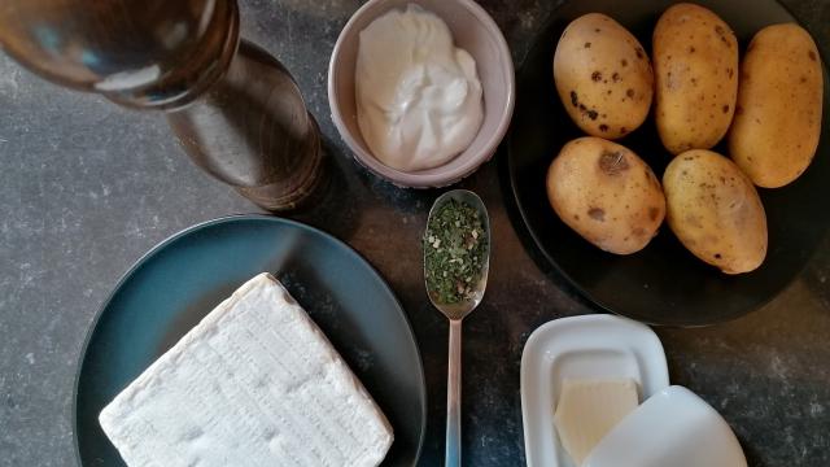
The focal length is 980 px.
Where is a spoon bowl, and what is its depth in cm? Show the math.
Location: (485, 267)
Edges: (462, 318), (466, 190)
Apparent size = sqrt((466 - 462)**2 + (318 - 190)**2) = 128 px
Physical size ~ 6.8 cm
Depth = focal length * physical size / apparent size = 980 * 6.8 / 128 = 52.1 cm
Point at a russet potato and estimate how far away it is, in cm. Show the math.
Location: (777, 107)
Edges: (768, 187), (787, 23)
Apparent size = sqrt((787 - 768)**2 + (187 - 23)**2) = 165 px
Physical size ~ 8.3 cm
Depth = focal length * physical size / apparent size = 980 * 8.3 / 165 = 49.3 cm
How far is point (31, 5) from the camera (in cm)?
32.3
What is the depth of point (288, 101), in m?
0.453
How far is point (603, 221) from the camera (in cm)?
48.2
